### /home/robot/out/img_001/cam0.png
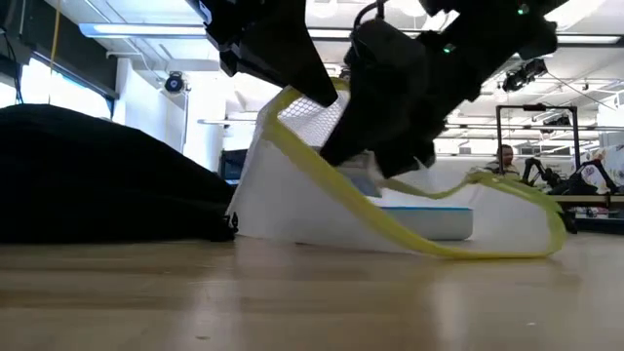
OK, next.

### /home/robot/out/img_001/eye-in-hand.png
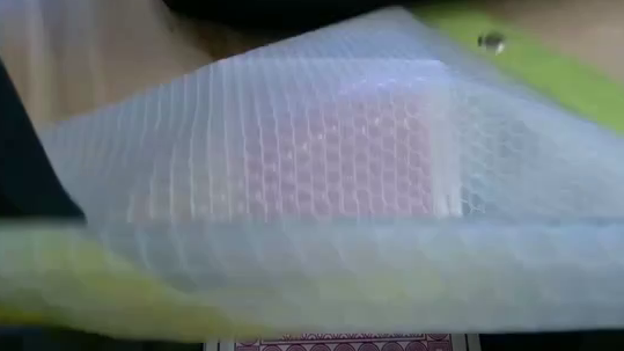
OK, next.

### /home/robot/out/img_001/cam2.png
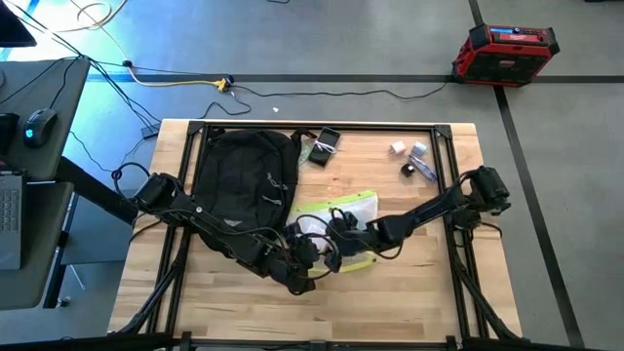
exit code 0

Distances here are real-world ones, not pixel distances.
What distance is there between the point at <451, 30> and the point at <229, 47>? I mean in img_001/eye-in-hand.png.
approximately 13.3 centimeters

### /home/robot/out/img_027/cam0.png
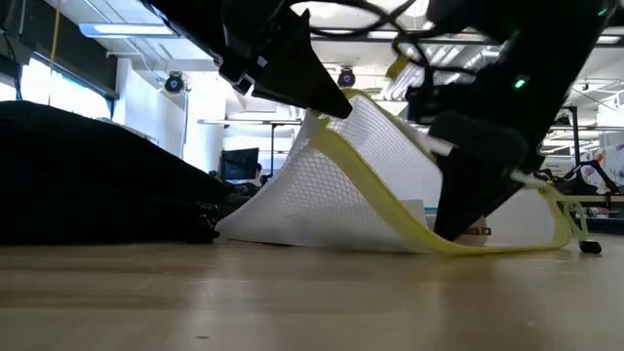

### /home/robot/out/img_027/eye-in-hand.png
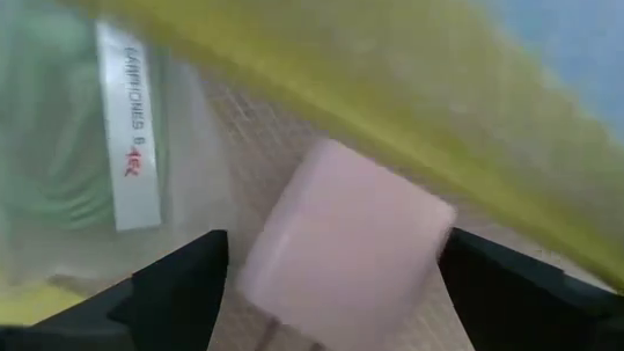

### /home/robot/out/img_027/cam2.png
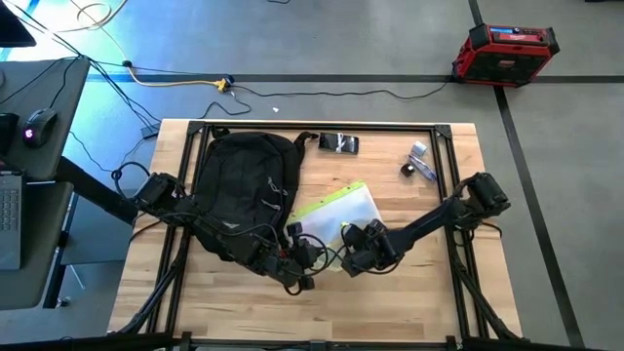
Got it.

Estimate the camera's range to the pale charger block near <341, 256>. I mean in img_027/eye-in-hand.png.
approximately 9.2 centimeters

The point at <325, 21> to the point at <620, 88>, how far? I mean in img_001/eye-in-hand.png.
approximately 14.6 centimeters

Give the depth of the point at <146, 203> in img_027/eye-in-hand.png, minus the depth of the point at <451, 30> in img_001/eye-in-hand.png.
-10.1 centimeters

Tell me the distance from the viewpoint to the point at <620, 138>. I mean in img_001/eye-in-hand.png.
approximately 15.9 centimeters

